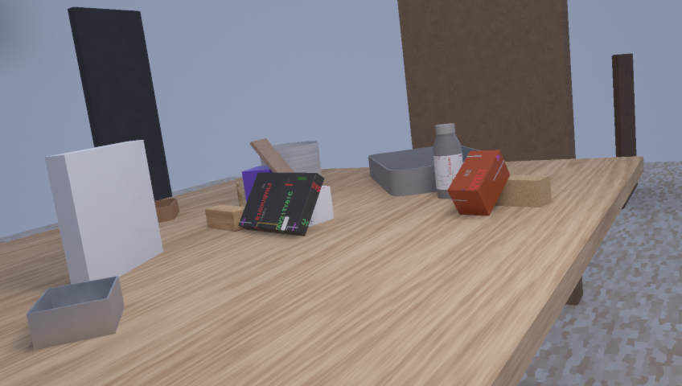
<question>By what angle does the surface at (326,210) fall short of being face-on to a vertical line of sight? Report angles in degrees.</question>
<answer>~90°</answer>
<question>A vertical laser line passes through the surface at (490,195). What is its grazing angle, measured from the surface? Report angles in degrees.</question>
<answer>~0°</answer>
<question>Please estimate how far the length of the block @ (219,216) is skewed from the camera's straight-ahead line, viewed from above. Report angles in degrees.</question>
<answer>~43°</answer>
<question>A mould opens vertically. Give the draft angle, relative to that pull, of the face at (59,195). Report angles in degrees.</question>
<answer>~0°</answer>
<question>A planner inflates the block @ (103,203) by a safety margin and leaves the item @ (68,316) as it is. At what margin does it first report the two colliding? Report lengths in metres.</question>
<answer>~0.073 meters</answer>
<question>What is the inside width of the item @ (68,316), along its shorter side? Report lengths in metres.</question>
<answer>~0.062 meters</answer>
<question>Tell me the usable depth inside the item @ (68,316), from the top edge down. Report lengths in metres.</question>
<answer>~0.030 meters</answer>
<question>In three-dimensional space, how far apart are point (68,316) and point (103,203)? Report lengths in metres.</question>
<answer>~0.204 meters</answer>
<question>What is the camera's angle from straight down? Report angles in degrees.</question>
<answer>~80°</answer>
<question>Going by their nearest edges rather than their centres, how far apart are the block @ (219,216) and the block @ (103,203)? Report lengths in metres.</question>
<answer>~0.111 meters</answer>
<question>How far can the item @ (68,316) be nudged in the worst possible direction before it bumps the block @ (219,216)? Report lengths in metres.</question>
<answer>~0.292 meters</answer>
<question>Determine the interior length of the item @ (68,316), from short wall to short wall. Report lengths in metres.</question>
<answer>~0.070 meters</answer>
